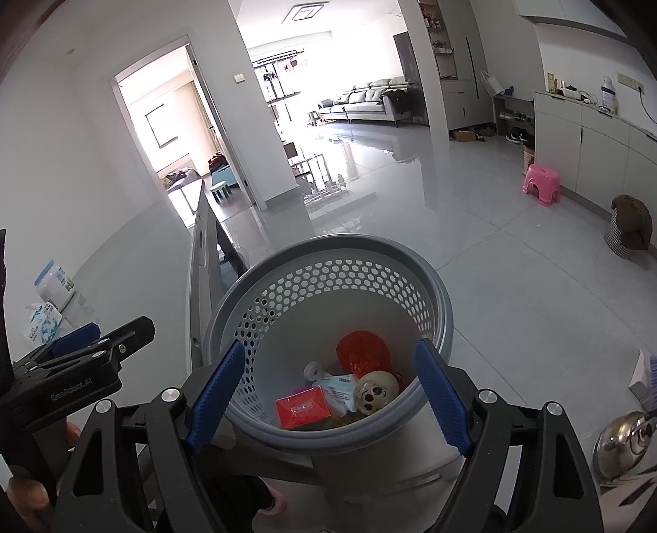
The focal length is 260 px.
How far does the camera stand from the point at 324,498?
0.575 meters

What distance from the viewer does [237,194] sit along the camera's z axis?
3283 mm

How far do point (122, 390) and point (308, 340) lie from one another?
1.001 feet

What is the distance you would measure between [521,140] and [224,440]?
3.921 metres

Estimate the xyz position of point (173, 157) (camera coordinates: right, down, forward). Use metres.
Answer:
(-3.690, -2.667, 4.933)

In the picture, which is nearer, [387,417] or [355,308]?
[387,417]

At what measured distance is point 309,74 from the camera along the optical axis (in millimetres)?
5281

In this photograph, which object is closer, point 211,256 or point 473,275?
point 211,256

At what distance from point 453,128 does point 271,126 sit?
2394 millimetres

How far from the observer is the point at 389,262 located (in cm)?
31.5

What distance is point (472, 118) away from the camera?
281.6cm

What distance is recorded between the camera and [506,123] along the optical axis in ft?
8.797

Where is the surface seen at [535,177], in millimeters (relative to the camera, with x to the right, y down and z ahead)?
(1574, -716, 1400)

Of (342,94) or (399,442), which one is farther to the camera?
(342,94)

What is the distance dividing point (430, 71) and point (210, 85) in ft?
8.477

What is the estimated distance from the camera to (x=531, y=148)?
5.331 ft

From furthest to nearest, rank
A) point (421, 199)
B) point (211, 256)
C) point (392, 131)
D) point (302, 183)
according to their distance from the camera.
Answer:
point (392, 131) > point (302, 183) > point (421, 199) > point (211, 256)

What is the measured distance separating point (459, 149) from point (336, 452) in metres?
3.223

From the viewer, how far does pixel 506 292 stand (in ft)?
3.328

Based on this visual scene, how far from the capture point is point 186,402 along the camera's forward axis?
0.214 ft

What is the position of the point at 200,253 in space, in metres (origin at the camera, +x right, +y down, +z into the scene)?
(-0.258, -0.029, 0.476)

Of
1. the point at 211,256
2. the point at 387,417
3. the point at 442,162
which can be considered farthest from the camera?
the point at 442,162

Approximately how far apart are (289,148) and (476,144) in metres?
2.390
